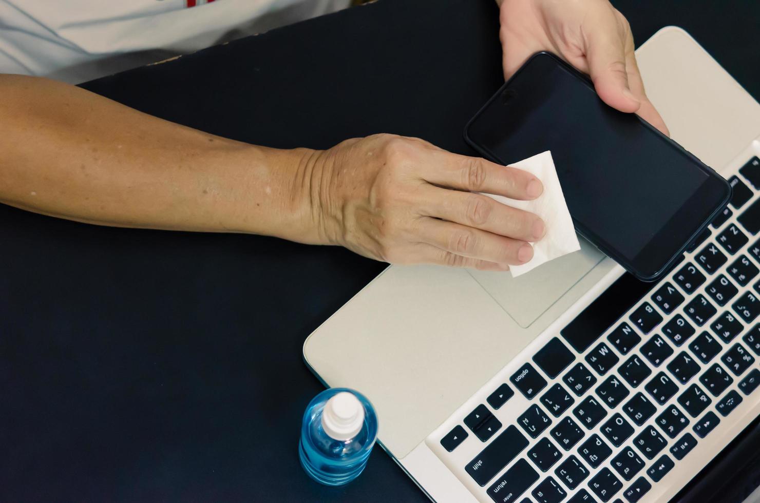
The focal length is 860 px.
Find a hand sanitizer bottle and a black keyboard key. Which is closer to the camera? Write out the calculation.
Hand sanitizer bottle: at (337, 436), depth ≈ 46.7 cm
Black keyboard key: at (605, 311), depth ≈ 54.5 cm
Comparison: 46.7 < 54.5
Answer: hand sanitizer bottle
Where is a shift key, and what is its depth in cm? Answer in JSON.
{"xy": [496, 455], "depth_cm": 52.1}
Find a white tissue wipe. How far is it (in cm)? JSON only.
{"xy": [546, 211], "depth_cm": 52.3}
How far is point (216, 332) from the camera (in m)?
0.54
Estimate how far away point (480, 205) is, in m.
0.52
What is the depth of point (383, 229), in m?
0.53
